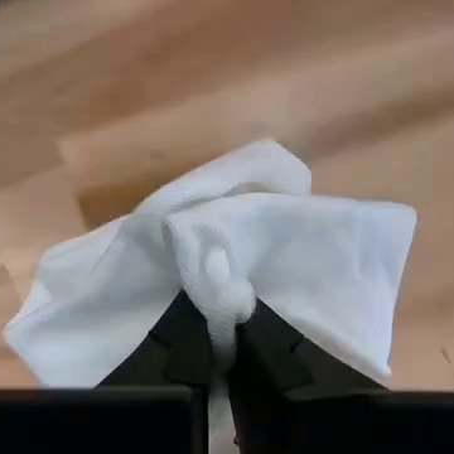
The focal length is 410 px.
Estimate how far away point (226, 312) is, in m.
0.08
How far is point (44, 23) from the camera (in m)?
0.17
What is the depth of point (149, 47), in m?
0.17
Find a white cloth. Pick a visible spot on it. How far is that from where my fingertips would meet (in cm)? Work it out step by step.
Where the fingertips would meet: pixel (210, 301), depth ≈ 11.0 cm
White cloth: pixel (233, 238), depth ≈ 10.2 cm
Forward = object depth - fingertip depth = 10.2 - 11.0 = -0.8 cm
Right of the fingertips ≈ 0.5 cm
Down from the fingertips ≈ -1.7 cm
Total distance = √(forward² + right² + down²) = √((-0.8)² + 0.5² + (-1.7)²) = 1.9 cm
